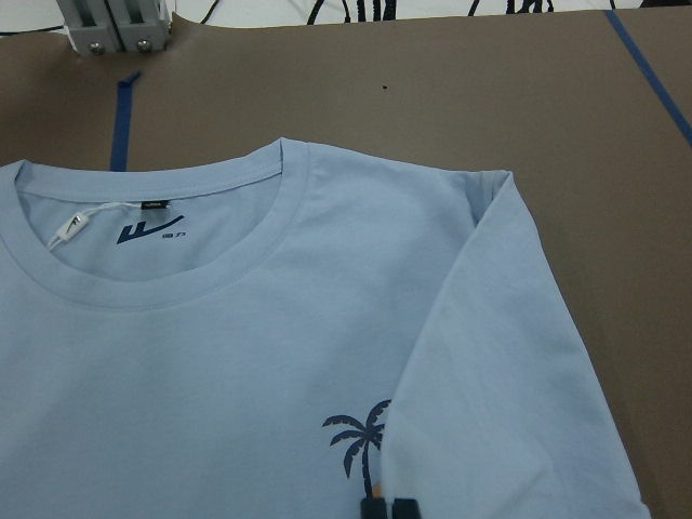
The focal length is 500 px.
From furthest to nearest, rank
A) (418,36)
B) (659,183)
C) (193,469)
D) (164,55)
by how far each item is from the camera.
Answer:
1. (418,36)
2. (164,55)
3. (659,183)
4. (193,469)

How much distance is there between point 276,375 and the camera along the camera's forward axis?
257 millimetres

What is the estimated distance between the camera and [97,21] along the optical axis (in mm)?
344

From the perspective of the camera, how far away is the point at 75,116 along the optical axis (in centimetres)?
34.1

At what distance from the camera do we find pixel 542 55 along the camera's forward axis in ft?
1.320

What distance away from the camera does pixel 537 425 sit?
0.242 metres

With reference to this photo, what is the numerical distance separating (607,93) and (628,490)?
0.289 m

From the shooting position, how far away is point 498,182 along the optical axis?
31.8 cm

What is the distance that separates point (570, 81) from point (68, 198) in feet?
1.205

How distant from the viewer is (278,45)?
0.390 meters

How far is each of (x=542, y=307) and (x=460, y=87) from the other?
189mm

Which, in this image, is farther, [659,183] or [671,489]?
[659,183]

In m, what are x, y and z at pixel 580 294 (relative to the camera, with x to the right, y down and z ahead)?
(0.137, 0.022, 0.293)

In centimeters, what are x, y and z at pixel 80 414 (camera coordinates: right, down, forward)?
(-12.9, 7.6, 24.1)

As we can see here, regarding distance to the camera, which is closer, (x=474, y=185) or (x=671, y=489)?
(x=671, y=489)

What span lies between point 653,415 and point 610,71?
27.4cm

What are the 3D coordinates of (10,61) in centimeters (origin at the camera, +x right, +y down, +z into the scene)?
(-24.8, -14.5, 36.5)

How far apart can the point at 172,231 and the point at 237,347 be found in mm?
85

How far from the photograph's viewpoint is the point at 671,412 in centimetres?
25.9

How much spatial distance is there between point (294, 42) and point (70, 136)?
0.179 meters

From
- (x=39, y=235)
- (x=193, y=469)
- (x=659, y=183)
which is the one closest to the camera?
(x=193, y=469)

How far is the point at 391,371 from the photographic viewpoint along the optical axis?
10.27 inches

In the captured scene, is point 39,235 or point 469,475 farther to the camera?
point 39,235
